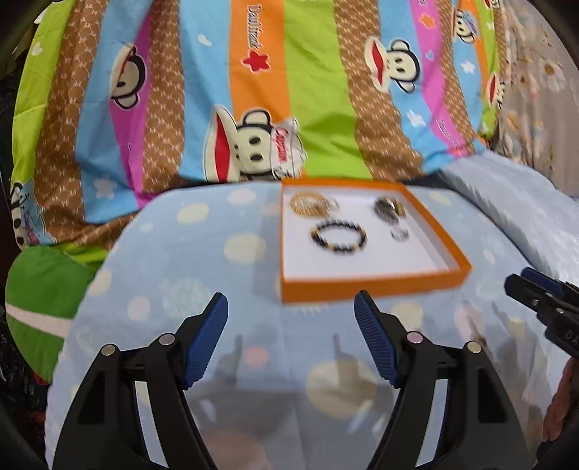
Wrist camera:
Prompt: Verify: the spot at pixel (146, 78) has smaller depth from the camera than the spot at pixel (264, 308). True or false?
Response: False

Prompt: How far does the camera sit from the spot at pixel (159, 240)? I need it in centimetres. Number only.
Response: 26.7

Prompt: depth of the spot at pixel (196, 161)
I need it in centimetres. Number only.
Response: 42.4

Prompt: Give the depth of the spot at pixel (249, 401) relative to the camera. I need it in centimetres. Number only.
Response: 12.7

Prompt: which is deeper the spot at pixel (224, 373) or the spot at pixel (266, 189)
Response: spot at pixel (266, 189)

